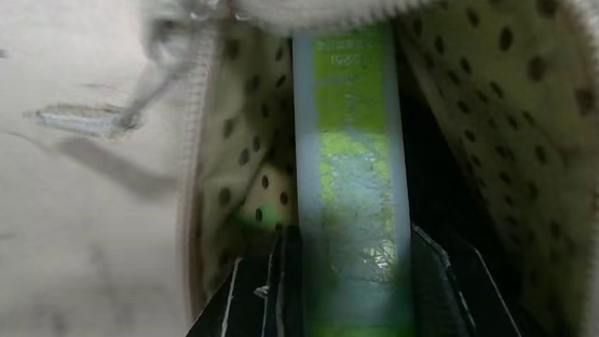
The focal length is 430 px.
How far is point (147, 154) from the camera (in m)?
0.130
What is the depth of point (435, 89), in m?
0.095
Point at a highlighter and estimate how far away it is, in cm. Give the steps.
Position in the image: (354, 259)
Endpoints: (302, 243), (409, 238)
Span in the image = √((409 − 302)² + (243 − 238)²) = 107 px
Physical span ≈ 2.1 cm
Depth = focal length × physical span ÷ span in the image = 430 × 2.1 ÷ 107 = 8.4 cm
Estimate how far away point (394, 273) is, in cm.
8.4
